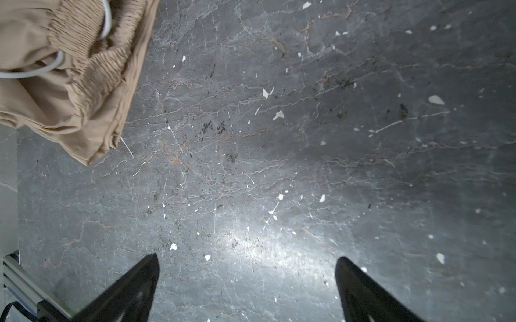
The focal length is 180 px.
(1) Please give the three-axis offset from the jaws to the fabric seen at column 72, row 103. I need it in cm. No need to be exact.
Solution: left 23 cm, up 4 cm, forward 19 cm
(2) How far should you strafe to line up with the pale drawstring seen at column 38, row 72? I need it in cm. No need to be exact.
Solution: left 28 cm
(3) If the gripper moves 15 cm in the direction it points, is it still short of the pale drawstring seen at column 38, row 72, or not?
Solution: yes
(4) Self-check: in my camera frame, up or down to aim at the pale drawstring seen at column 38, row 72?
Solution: up
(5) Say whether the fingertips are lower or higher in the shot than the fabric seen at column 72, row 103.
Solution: lower
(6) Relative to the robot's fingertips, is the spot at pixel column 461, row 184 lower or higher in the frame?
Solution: higher
